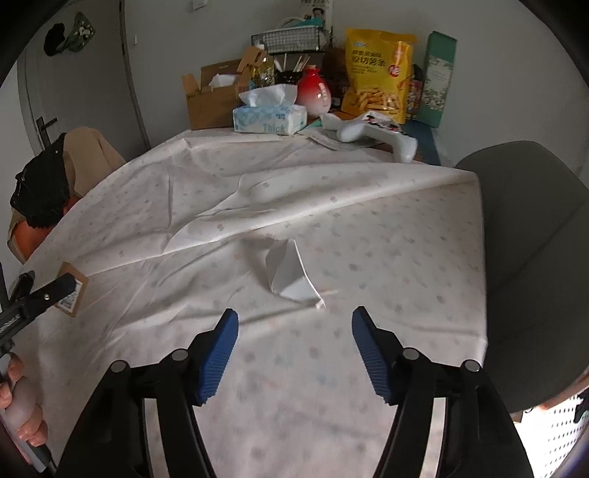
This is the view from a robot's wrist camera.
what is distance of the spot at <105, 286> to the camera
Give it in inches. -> 7.3
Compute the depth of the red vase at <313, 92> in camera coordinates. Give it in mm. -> 440
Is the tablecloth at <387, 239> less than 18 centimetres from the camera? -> No
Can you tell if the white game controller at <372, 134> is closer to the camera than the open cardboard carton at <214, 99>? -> Yes
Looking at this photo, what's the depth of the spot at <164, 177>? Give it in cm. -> 32.9
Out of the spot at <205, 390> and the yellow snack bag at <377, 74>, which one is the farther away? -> yellow snack bag at <377, 74>
